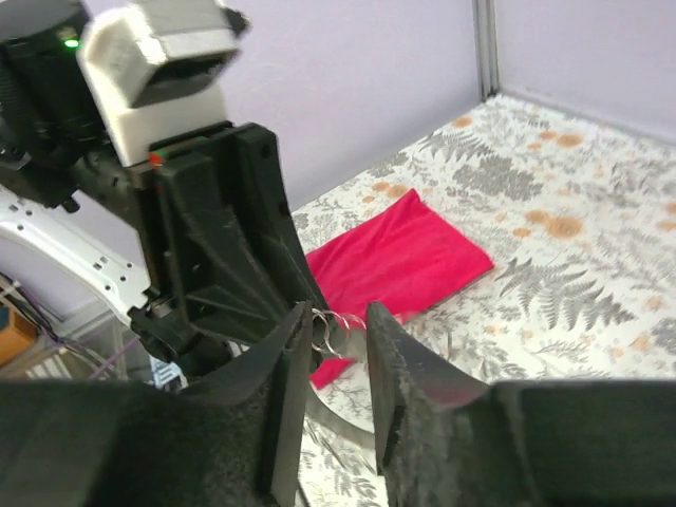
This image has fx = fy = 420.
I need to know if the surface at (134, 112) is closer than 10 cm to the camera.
no
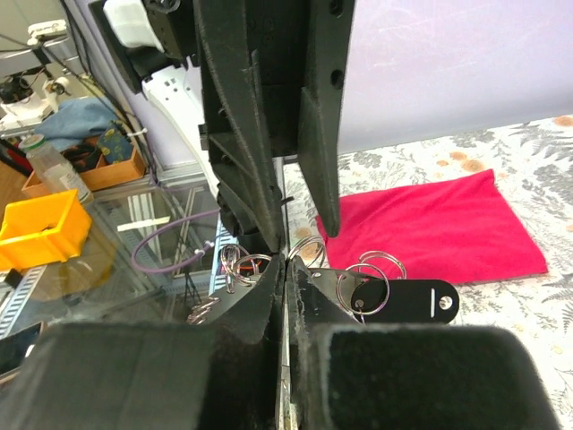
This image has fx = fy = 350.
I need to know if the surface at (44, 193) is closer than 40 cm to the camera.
no
